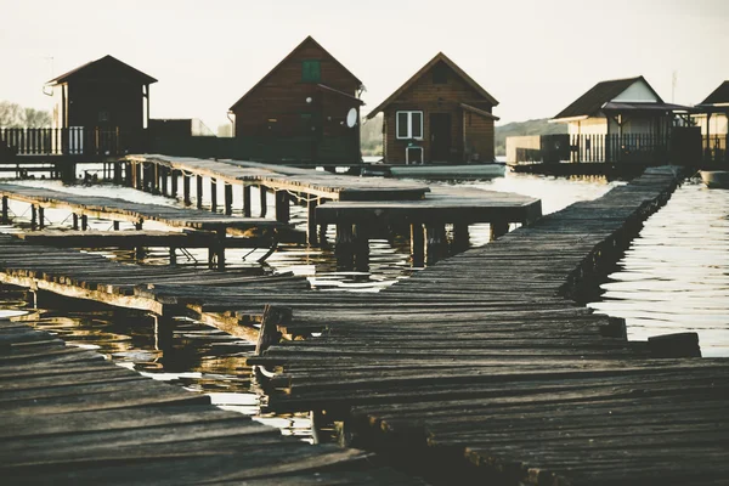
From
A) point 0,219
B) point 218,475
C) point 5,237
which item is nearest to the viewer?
point 218,475

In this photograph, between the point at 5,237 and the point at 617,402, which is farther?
the point at 5,237

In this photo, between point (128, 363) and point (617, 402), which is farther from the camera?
point (128, 363)

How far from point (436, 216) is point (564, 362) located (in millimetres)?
10968

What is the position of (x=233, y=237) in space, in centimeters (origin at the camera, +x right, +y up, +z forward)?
(-190, 8, 1934)

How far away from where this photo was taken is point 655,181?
38.4 meters

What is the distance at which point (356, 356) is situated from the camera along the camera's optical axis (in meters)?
7.66

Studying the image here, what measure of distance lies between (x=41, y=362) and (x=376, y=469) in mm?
2968

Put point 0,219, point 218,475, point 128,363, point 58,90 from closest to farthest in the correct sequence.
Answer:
point 218,475, point 128,363, point 0,219, point 58,90

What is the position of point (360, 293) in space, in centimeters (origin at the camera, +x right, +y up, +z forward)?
(-4, -42, 1107)

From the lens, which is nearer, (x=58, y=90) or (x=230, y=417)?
(x=230, y=417)

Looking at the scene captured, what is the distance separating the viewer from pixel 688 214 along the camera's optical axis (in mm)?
32438

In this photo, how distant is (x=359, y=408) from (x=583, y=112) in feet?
215

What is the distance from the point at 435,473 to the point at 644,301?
32.7 ft

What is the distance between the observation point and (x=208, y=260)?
782 inches

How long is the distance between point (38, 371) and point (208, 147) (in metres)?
47.8

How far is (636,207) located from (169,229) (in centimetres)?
926

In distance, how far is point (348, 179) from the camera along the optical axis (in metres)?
26.9

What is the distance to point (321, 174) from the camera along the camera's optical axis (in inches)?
1217

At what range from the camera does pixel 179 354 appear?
11.4 meters

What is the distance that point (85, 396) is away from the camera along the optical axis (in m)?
6.45

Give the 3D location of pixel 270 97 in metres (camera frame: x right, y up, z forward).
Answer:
(-4.48, 6.91, 63.38)

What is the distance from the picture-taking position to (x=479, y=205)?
1862cm
